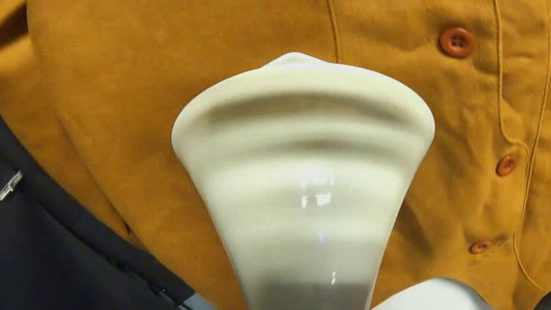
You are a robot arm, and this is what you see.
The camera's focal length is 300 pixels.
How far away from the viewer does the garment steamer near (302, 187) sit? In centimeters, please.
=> 9.9 cm
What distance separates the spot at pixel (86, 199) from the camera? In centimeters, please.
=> 16.3 cm
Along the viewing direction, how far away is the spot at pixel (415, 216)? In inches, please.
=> 5.6 in
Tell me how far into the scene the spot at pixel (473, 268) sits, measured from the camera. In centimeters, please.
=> 15.8 cm
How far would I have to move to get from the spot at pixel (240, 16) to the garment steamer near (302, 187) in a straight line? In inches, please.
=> 3.1 in
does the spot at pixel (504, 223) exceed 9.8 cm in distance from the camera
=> yes
